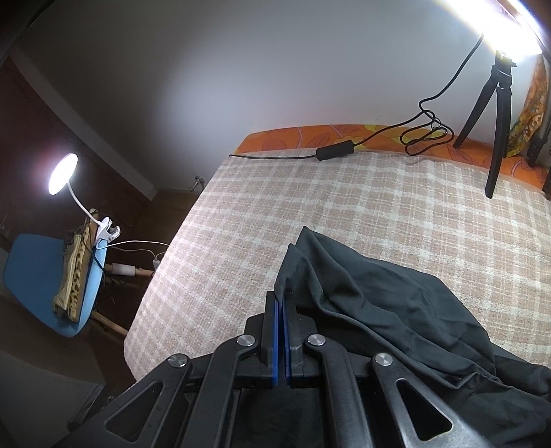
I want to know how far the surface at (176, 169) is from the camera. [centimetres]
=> About 90.9 cm
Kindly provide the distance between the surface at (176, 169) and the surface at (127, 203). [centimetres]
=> About 75.9 cm
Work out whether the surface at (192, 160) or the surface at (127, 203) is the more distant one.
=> The surface at (127, 203)
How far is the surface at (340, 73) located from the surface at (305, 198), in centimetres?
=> About 23.7 cm
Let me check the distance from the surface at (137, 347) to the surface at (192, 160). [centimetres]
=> About 67.9 cm
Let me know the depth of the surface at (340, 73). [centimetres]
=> About 30.3 cm
